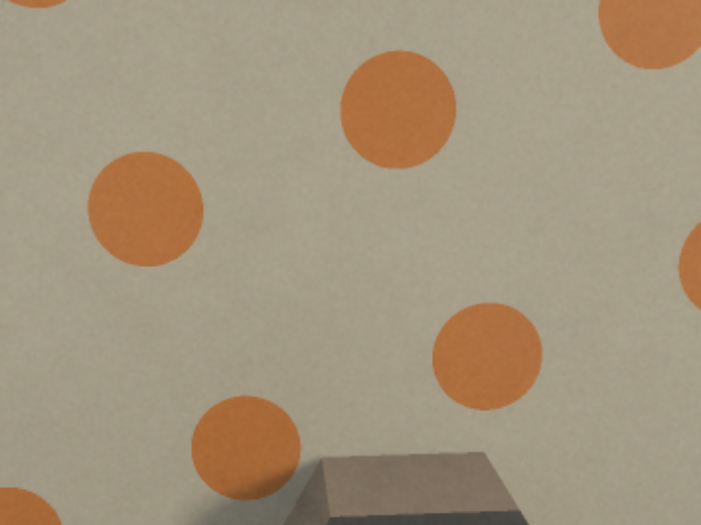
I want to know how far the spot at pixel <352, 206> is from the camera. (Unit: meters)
0.129 m from the camera.
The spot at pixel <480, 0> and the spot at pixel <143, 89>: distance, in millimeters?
Roughly 44 mm.
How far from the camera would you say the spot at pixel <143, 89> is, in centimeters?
12.5 cm, roughly.
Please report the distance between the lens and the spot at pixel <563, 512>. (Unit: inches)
Roughly 5.4 in.
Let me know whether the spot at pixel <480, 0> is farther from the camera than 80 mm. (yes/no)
yes
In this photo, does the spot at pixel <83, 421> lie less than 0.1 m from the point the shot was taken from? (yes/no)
no
